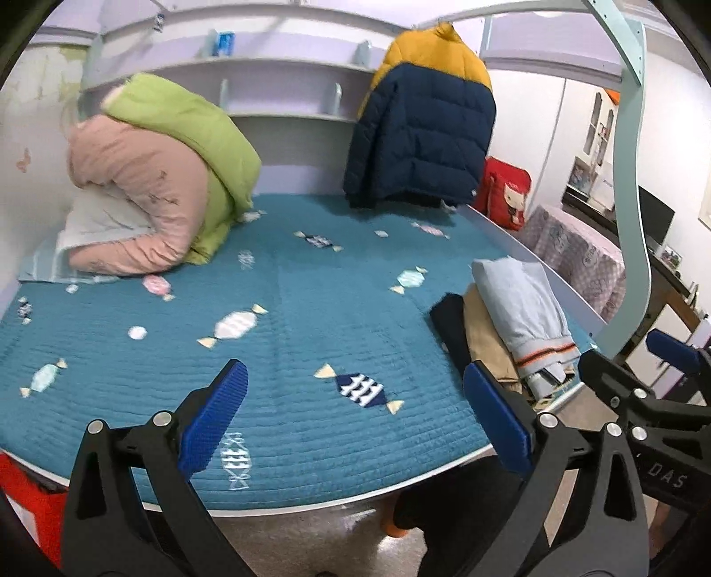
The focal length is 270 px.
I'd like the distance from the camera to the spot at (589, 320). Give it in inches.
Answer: 27.1 in
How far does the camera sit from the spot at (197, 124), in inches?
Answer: 22.4 in
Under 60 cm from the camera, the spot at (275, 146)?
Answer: nope
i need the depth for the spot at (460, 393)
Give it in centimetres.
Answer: 46.9 cm
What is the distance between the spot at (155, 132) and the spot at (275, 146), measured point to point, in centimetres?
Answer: 62.5 cm
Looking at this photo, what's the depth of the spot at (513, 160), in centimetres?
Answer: 142.7 cm
